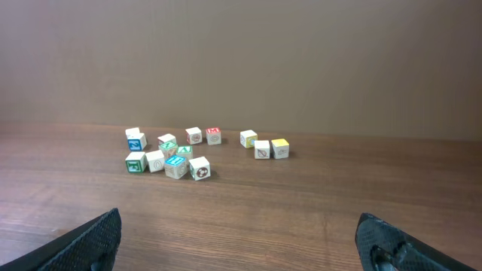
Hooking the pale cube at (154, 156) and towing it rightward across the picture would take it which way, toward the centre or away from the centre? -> toward the centre
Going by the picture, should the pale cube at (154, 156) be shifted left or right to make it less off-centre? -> right
